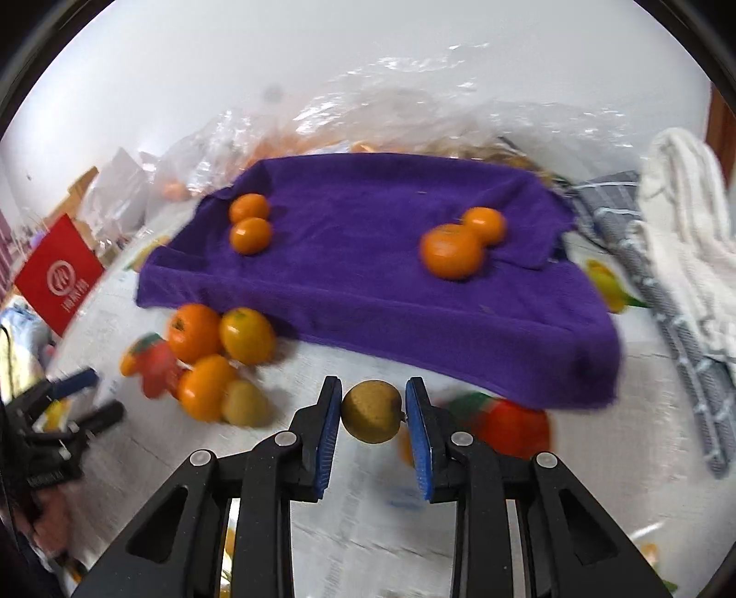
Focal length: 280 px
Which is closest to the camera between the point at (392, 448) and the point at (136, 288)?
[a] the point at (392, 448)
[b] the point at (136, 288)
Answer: a
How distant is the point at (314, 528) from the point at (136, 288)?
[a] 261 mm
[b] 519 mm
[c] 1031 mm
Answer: a
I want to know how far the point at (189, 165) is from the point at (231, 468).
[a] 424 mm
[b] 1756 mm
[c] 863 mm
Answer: a
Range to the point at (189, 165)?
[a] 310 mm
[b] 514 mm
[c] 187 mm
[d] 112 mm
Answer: a
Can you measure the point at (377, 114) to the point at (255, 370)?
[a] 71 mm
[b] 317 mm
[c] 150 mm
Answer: b
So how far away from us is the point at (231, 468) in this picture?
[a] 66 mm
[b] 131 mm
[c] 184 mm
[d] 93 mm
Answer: a
